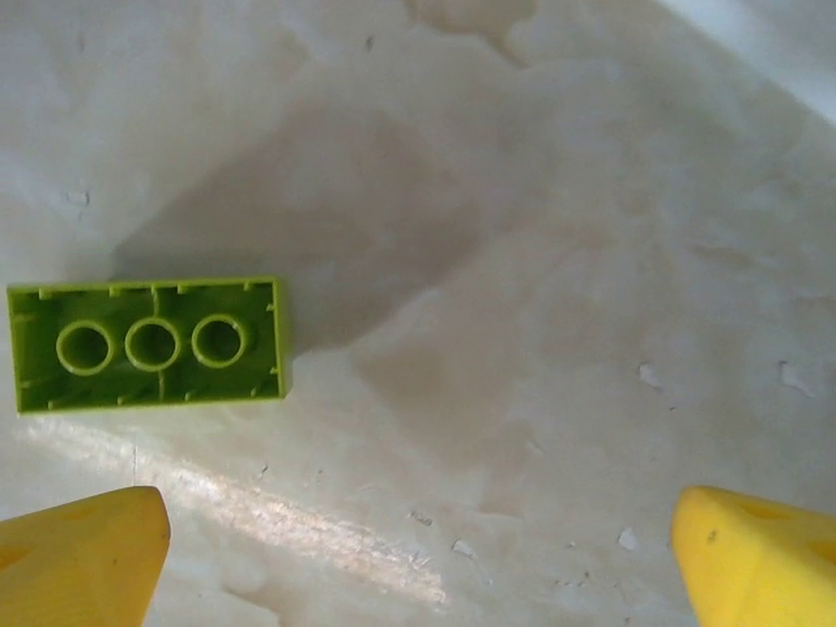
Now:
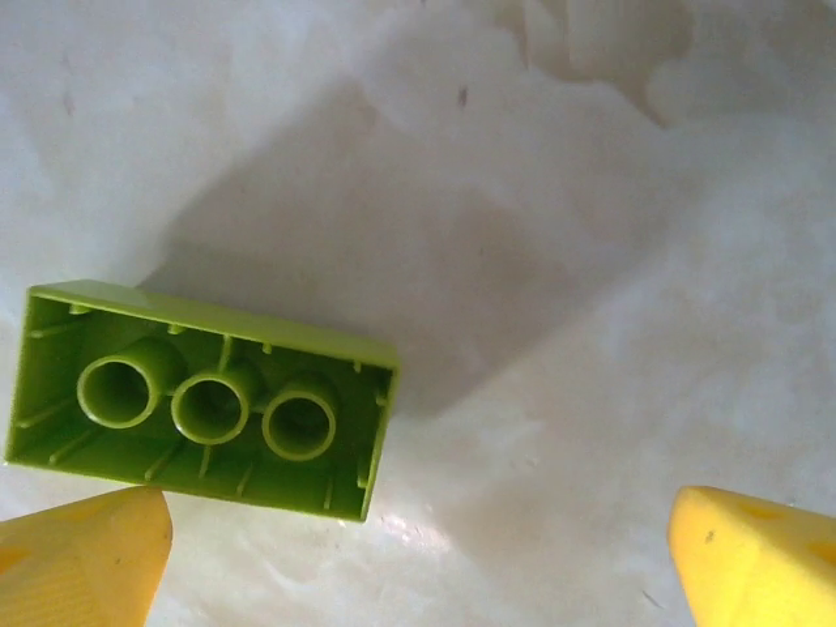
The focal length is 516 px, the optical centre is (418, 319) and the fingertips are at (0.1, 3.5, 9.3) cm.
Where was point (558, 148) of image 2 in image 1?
[441, 81]
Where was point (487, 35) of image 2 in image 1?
[386, 0]
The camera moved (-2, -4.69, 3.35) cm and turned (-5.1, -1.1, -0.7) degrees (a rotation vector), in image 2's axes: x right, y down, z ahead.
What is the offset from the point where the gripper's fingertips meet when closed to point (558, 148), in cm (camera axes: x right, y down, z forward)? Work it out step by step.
In image 1: (441, 81)
Lens distortion: small
Corrected for the turn = (441, 81) rotated by (5.1, 1.1, 0.7) degrees = (456, 23)
Disparity in y = 23 - 148 = -125 px
Pixels from centre = 23 - 319 = -296 px
Depth = (focal length * move down - pixels from centre * move ahead) / disparity = (516 * (-4.69) - (-296) * 3.35) / (-125) = (-2420.04 - (-991.6)) / (-125) = -1428.44 / (-125) = 11.4 cm
Right of the camera = (x - centre x) * depth / focal length = (558 - 418) * 11.4 / 516 = 3.1 cm
Down from the camera = (y - centre y) * depth / focal length = (148 - 319) * 11.4 / 516 = -3.8 cm
Offset = (right, down, depth) - fingertips = (3.1, -3.8, 11.4) - (0.1, 3.5, 9.3) = (3.0, -7.3, 2.1) cm
Would the fingertips close on that exact spot? no
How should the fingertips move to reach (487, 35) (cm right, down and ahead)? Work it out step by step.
In image 1: (386, 0)
Lens distortion: small
Corrected for the turn = (386, 0) rotated by (5.1, 1.1, 0.7) degrees = (399, -67)
Disparity in y = -67 - 35 = -102 px
Pixels from centre = -67 - 319 = -386 px
Depth = (focal length * move down - pixels from centre * move ahead) / disparity = (516 * (-4.69) - (-386) * 3.35) / (-102) = (-2420.04 - (-1293.1)) / (-102) = -1126.94 / (-102) = 11.0 cm
Right of the camera = (x - centre x) * depth / focal length = (487 - 418) * 11.0 / 516 = 1.5 cm
Down from the camera = (y - centre y) * depth / focal length = (35 - 319) * 11.0 / 516 = -6.1 cm
Offset = (right, down, depth) - fingertips = (1.5, -6.1, 11.0) - (0.1, 3.5, 9.3) = (1.4, -9.6, 1.7) cm
Would the fingertips close on that exact spot? no
